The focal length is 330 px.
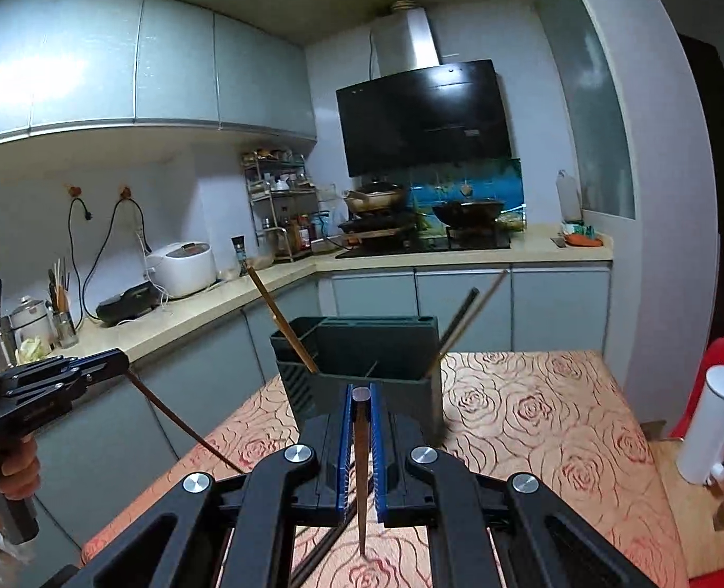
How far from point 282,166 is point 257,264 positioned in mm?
583

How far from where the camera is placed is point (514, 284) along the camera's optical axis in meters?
1.073

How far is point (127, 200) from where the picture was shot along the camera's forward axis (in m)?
1.175

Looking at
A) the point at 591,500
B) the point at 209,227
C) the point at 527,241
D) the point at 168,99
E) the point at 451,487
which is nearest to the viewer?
the point at 451,487

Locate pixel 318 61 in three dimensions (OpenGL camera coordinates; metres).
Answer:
(-0.271, 1.461, -1.641)

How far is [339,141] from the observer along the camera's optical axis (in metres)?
1.757

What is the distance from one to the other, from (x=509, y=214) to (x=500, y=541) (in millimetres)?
1685

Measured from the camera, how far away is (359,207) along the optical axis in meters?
1.435

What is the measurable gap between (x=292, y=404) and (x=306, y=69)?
6.650ft

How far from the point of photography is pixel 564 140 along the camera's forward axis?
125.7 centimetres

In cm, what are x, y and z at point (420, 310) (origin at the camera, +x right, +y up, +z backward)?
(23.0, -6.2, -125.9)

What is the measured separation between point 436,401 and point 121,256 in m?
1.441

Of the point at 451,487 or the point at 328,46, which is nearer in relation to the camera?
the point at 451,487

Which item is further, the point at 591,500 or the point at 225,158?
the point at 225,158

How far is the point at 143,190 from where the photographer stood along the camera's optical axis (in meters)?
1.246

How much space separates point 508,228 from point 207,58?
1.648 m

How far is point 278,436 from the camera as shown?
45.3 cm

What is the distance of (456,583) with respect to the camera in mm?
38

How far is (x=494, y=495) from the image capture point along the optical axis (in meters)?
0.066

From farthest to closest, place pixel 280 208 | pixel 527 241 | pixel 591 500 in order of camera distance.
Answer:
pixel 280 208 → pixel 527 241 → pixel 591 500

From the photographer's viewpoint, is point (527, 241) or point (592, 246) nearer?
point (592, 246)

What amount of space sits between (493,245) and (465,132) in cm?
61.7

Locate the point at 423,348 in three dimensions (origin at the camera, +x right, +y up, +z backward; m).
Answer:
(0.073, -0.063, -0.376)
